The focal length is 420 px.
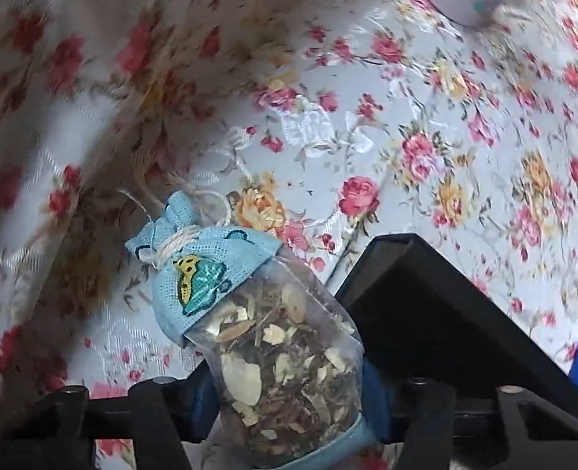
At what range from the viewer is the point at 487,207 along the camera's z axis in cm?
22.9

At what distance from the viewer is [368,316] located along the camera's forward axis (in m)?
0.143

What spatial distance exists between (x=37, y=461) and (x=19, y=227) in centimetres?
8.3

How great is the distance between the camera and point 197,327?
121 millimetres

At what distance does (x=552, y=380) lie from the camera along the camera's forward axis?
0.456 ft

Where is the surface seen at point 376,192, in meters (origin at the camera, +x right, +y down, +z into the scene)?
(0.045, -0.022, 0.211)

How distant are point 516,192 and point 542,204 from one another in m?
0.024

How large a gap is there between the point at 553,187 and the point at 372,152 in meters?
0.144

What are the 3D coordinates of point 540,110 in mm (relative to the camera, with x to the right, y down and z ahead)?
(191, -99, 271)

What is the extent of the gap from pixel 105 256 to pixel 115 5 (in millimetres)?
105

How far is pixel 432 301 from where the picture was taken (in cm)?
13.5

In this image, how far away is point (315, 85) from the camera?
0.223 meters

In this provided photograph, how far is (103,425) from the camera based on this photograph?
8.4 cm

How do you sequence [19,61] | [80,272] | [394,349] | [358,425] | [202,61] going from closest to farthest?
1. [19,61]
2. [358,425]
3. [394,349]
4. [80,272]
5. [202,61]

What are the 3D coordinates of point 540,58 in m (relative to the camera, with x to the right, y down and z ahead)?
(0.214, -0.156, 0.292)

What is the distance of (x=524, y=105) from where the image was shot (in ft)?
0.875

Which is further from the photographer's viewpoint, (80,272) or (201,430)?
(80,272)

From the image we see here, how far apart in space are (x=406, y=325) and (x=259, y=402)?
0.057 m

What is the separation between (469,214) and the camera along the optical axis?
224mm

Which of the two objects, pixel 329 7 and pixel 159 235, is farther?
pixel 329 7

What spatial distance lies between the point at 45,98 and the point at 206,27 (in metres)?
0.100

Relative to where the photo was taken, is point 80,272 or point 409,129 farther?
point 409,129

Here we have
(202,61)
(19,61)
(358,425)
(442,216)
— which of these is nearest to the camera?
(19,61)
